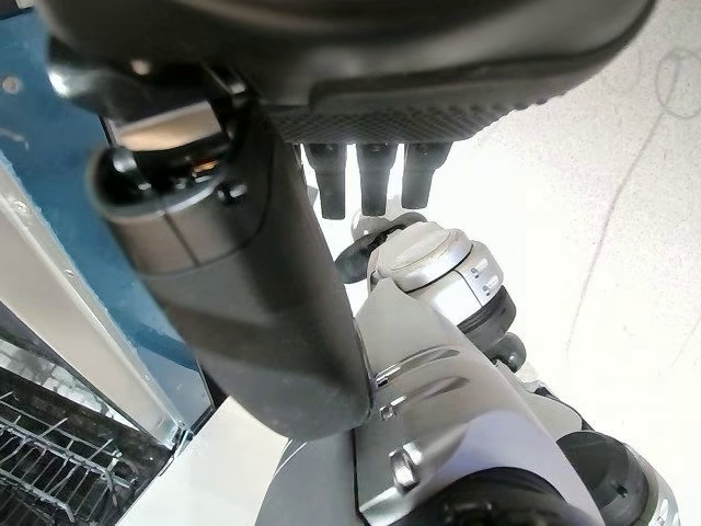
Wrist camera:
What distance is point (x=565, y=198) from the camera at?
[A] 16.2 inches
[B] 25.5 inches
[B] 25.5 inches
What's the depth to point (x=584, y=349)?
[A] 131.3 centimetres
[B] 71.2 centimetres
[B] 71.2 centimetres
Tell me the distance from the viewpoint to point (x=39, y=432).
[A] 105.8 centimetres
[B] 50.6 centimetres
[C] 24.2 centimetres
[B] 50.6 centimetres
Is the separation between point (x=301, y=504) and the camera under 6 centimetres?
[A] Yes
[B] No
[B] No
